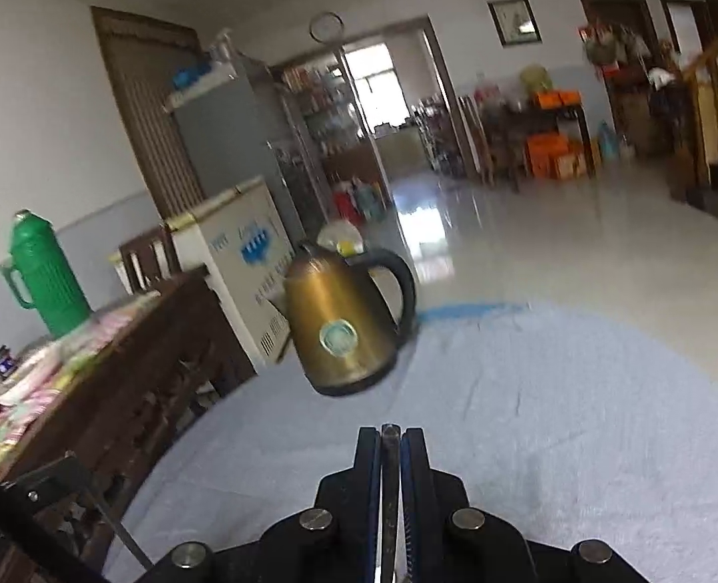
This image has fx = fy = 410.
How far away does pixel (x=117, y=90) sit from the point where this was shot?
91.3 in.
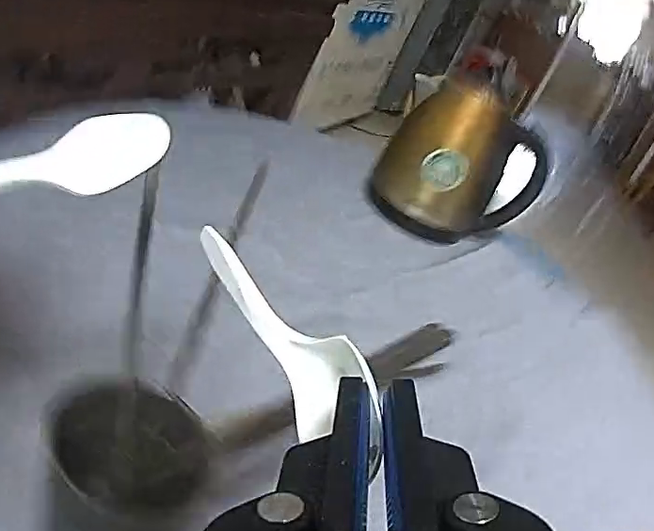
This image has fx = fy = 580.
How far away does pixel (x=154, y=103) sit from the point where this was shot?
29.9 in.
